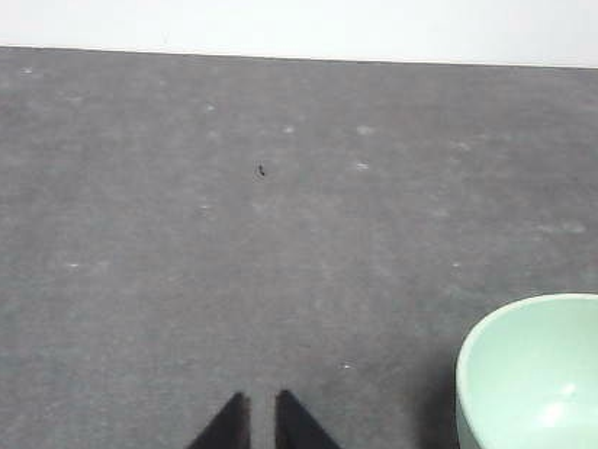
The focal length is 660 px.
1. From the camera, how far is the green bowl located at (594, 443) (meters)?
That's 0.274 m.
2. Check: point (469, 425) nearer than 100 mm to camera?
No
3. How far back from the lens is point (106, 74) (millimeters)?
About 636 mm from the camera.
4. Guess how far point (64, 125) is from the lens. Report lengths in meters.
Estimated at 0.524 m.
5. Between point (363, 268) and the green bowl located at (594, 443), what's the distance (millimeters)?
Roughly 152 mm.
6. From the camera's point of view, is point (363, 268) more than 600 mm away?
No
